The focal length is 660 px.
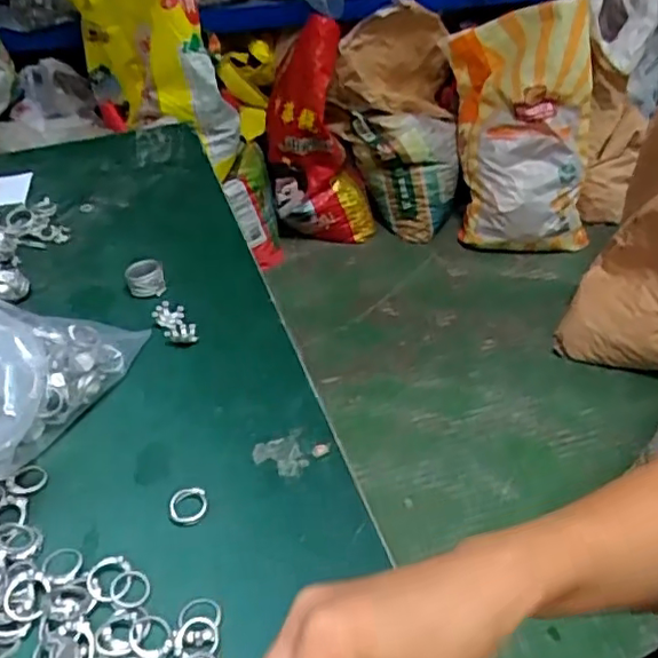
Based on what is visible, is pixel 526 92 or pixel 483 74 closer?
pixel 526 92

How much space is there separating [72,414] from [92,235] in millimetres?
208

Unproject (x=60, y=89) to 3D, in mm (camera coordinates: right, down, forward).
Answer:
(-630, -562, 1559)

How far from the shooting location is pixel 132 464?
0.41m

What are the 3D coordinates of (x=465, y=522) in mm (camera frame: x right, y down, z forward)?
(249, 352, 1213)

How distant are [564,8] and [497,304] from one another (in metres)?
0.72

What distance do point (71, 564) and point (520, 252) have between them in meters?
1.60

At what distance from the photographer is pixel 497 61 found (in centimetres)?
162.4

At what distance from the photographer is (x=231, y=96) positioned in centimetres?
171.2

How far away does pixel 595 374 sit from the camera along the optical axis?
146.5 cm

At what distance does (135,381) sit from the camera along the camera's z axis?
18.01 inches

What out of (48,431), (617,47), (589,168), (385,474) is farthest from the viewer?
(589,168)

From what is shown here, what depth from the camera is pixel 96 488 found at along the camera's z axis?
40.0 cm

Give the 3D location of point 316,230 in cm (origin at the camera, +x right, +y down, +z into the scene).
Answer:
(-3.5, -28.1, 187.8)

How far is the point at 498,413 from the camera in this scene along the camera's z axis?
4.546ft

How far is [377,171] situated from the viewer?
1.78m

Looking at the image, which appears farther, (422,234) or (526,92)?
(422,234)

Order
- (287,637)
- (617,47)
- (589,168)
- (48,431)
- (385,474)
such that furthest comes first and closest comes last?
(589,168) > (617,47) > (385,474) > (48,431) > (287,637)

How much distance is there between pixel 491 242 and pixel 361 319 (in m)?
0.44

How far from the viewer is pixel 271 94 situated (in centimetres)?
182.7

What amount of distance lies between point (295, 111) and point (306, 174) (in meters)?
0.17

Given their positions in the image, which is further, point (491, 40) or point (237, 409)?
point (491, 40)

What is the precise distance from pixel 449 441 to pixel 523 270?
0.65 metres
